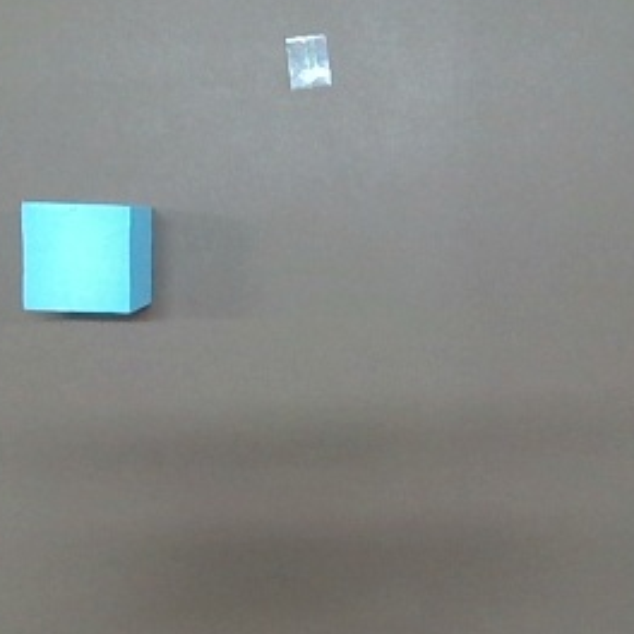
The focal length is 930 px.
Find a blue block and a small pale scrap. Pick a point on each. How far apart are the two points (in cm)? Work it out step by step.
Blue block: at (87, 250), depth ≈ 52.9 cm
Small pale scrap: at (306, 51), depth ≈ 55.3 cm
Difference across the image ≈ 17.3 cm
Depth difference = 55.3 - 52.9 = 2.4 cm
Distance = sqrt(difference across the image^2 + depth difference^2) = sqrt(17.3^2 + 2.4^2) = 17.5 cm
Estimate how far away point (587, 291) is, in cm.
57.3
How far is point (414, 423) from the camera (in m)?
0.590
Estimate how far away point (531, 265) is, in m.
0.571
